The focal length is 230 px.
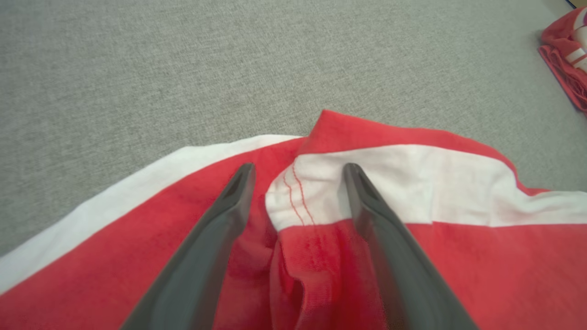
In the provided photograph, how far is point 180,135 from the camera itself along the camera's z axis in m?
0.11

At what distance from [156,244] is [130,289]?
18mm

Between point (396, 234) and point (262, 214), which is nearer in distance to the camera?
point (396, 234)

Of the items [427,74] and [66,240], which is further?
[427,74]

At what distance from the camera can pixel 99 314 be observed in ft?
0.25

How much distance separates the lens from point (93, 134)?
0.333ft

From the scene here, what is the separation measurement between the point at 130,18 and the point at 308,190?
14.8 centimetres

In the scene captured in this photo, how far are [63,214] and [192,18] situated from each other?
0.419 feet

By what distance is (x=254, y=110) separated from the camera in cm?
12.5

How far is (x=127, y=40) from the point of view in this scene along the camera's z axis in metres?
0.12

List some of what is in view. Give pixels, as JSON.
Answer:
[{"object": "white band", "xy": [412, 183]}]

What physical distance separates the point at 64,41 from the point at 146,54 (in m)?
0.04

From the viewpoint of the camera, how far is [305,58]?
146mm

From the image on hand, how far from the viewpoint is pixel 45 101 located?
10.2 cm

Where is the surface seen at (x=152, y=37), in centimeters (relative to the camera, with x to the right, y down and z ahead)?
(-8.2, -7.0, 12.8)

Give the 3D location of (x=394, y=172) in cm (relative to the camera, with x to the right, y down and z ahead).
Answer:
(4.4, 0.7, 9.7)

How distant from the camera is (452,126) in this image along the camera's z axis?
0.514 ft

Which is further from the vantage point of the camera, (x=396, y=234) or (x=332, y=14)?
(x=332, y=14)
